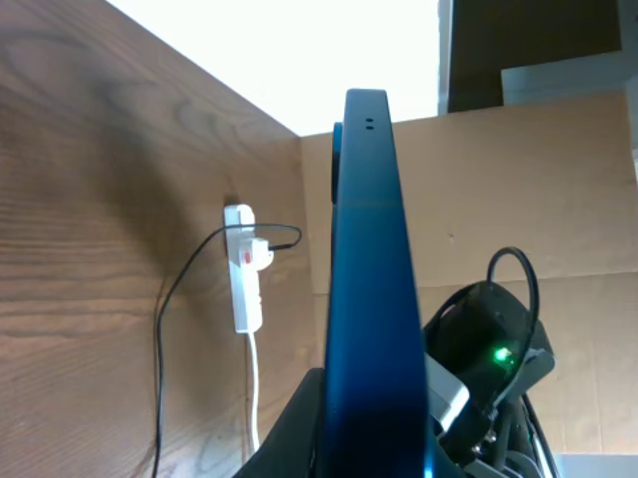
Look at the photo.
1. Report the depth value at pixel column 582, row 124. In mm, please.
874 mm or so.
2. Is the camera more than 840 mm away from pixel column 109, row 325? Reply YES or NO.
NO
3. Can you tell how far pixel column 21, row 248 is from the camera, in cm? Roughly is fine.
It's roughly 37 cm from the lens.
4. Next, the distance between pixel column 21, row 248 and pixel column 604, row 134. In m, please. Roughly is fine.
Looks like 1.00 m.
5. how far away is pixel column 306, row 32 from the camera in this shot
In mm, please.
That's 602 mm.
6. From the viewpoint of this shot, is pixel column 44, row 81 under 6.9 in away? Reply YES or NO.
NO
